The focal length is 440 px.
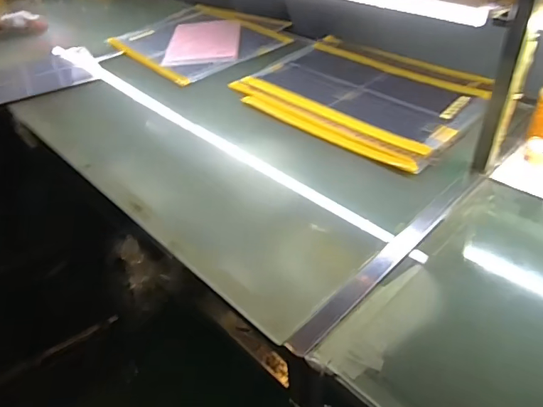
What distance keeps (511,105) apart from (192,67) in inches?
32.28

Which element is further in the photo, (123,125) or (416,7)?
(123,125)

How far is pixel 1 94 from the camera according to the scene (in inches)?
46.85

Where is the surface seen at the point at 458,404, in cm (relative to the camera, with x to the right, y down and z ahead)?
(21.6, 23.2, 50.6)

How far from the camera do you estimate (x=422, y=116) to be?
957mm

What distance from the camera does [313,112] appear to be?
1016 millimetres

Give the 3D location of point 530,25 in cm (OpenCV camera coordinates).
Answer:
(37.9, -26.1, 63.9)

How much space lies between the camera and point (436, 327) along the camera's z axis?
0.568 metres

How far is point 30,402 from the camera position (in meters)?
1.276

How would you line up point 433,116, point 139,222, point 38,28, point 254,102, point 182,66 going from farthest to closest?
point 38,28 > point 182,66 > point 254,102 > point 433,116 > point 139,222

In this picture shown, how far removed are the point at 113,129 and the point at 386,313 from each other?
33.09 inches

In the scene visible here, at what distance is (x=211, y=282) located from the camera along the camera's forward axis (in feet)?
2.145

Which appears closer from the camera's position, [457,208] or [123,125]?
[457,208]

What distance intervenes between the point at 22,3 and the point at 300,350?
2.354 m

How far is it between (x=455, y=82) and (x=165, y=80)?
30.41 inches

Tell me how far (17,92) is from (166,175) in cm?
60.9

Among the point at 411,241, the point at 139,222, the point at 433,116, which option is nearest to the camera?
the point at 411,241

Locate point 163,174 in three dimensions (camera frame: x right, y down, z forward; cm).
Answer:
(-23.1, -6.2, 93.6)

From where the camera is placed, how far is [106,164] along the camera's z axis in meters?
0.977

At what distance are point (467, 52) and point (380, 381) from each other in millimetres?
1790

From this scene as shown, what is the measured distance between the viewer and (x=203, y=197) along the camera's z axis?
2.803 ft

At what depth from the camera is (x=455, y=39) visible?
1972 mm

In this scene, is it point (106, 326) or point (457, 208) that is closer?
point (457, 208)
